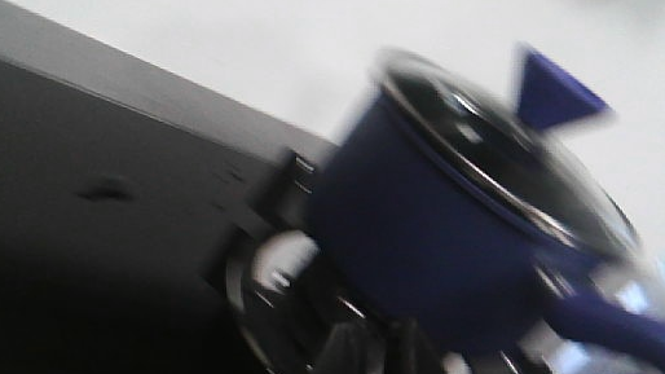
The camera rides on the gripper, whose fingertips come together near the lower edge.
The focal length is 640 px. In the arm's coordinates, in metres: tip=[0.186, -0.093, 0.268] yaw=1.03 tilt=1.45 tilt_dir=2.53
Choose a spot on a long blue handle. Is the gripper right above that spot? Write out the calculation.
Long blue handle: at (663, 352)
Spot straight below the gripper: below the image
Gap right in the image ≈ 0.125 m
Gap up in the image ≈ 0.085 m
Image right, in the arm's axes = (cos(yaw), sin(yaw)) = (cos(1.03), sin(1.03)) = (0.515, 0.857)
Image up, in the arm's axes = (-sin(yaw), cos(yaw)) = (-0.857, 0.515)
Move = gap right × image right + gap up × image up = 0.125 × (0.515, 0.857) + 0.085 × (-0.857, 0.515) = (-0.008, 0.151) m
Goal = tip + move = (0.186, -0.093) + (-0.008, 0.151) = (0.178, 0.058) m
Length of the move = √((-0.008)² + 0.151²) = 0.151 m
Lined up (within 0.02 m)? 0.151 ≥ 0.02, so no
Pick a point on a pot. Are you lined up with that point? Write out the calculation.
Pot: at (415, 227)
Spot straight below the gripper: below the image
Gap right in the image ≈ 0.046 m
Gap up in the image ≈ 0.148 m
Image right, in the arm's axes = (cos(yaw), sin(yaw)) = (cos(1.03), sin(1.03)) = (0.515, 0.857)
Image up, in the arm's axes = (-sin(yaw), cos(yaw)) = (-0.857, 0.515)
Move = gap right × image right + gap up × image up = 0.046 × (0.515, 0.857) + 0.148 × (-0.857, 0.515) = (-0.103, 0.116) m
Goal = tip + move = (0.186, -0.093) + (-0.103, 0.116) = (0.083, 0.023) m
Length of the move = √((-0.103)² + 0.116²) = 0.155 m
Lined up (within 0.02 m)? 0.155 ≥ 0.02, so no
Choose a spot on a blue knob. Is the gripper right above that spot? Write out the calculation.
Blue knob: at (558, 91)
Spot straight below the gripper: below the image
Gap right in the image ≈ 0.086 m
Gap up in the image ≈ 0.206 m
Image right, in the arm's axes = (cos(yaw), sin(yaw)) = (cos(1.03), sin(1.03)) = (0.515, 0.857)
Image up, in the arm's axes = (-sin(yaw), cos(yaw)) = (-0.857, 0.515)
Move = gap right × image right + gap up × image up = 0.086 × (0.515, 0.857) + 0.206 × (-0.857, 0.515) = (-0.132, 0.180) m
Goal = tip + move = (0.186, -0.093) + (-0.132, 0.180) = (0.054, 0.087) m
Length of the move = √((-0.132)² + 0.180²) = 0.223 m
Lined up (within 0.02 m)? 0.223 ≥ 0.02, so no
